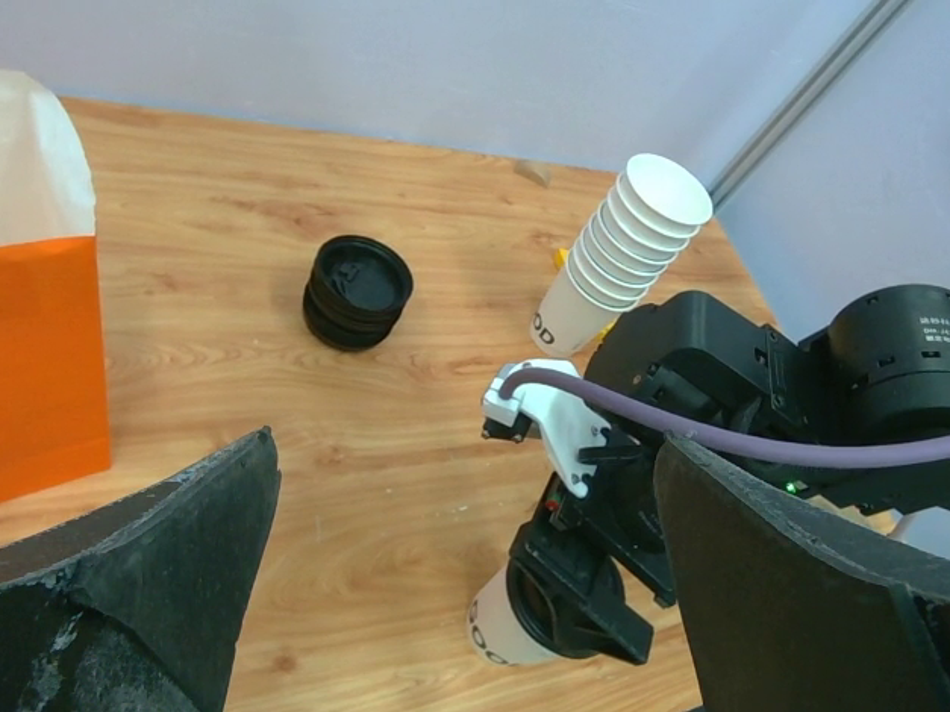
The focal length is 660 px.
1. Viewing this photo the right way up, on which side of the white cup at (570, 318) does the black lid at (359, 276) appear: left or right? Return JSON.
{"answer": "left"}
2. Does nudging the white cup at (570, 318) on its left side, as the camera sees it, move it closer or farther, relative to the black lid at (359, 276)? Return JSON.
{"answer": "farther"}
